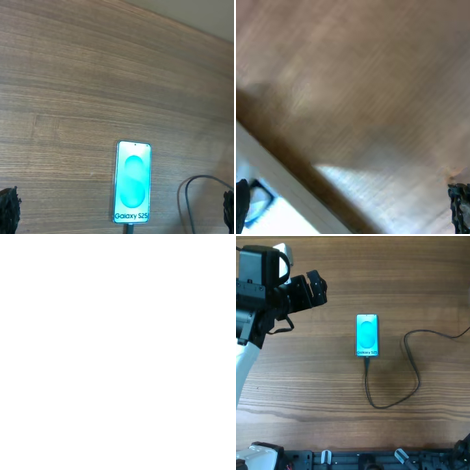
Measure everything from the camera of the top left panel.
Along where the gripper points, the separation between its tips and the phone at (132, 181) is 248 millimetres.
Measured sideways from the fingers, the position of the phone at (132, 181) is 11 millimetres right.
